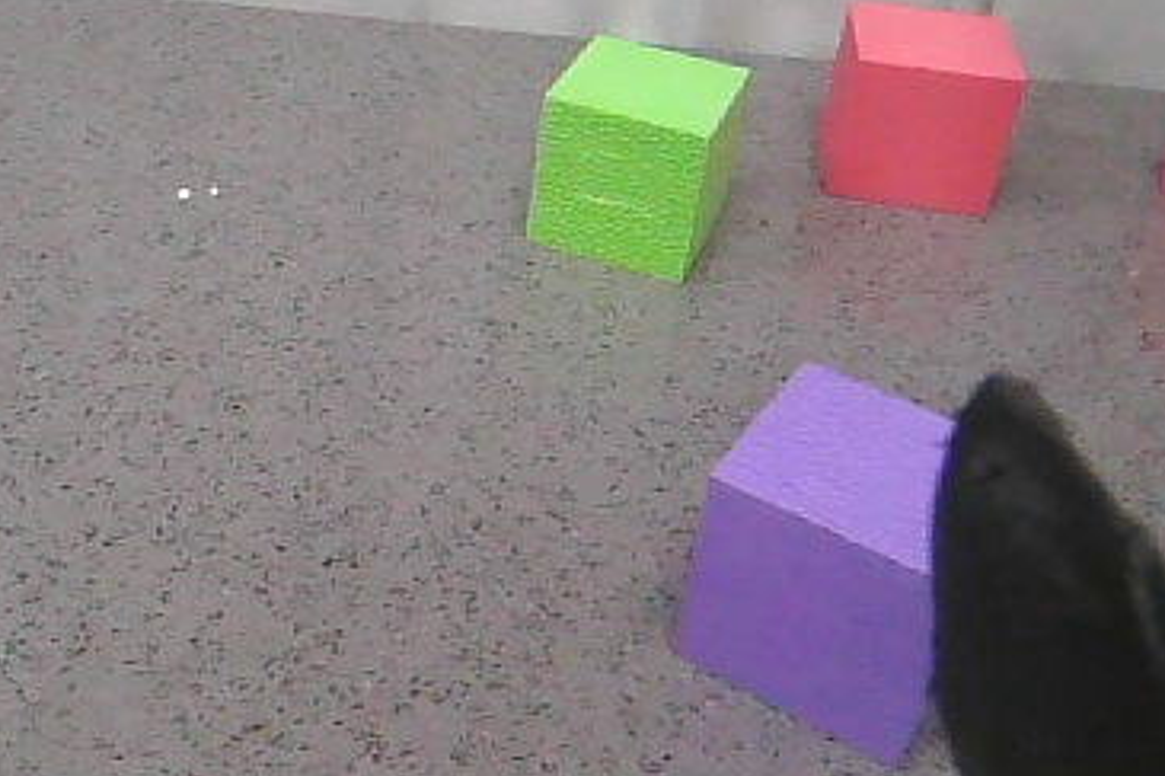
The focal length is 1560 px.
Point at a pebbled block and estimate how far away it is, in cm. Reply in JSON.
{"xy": [639, 129], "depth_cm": 53.5}
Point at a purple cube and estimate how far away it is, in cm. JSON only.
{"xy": [802, 608], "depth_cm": 37.2}
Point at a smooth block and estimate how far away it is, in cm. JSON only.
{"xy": [930, 81], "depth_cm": 58.8}
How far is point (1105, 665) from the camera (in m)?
0.083
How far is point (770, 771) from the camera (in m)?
0.373
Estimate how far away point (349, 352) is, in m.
0.509
